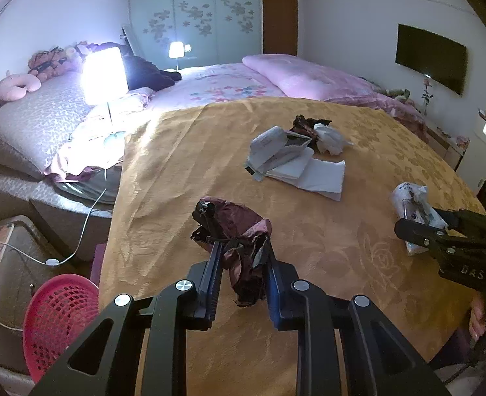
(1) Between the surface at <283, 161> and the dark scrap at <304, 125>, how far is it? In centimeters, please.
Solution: 7.8 cm
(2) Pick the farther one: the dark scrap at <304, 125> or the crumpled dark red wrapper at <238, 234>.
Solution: the dark scrap
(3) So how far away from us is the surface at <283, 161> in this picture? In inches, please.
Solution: 8.2 in
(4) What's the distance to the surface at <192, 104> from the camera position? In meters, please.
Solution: 0.827 m
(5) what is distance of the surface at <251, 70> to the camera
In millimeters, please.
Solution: 1461 mm
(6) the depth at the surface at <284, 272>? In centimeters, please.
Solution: 8.5 cm
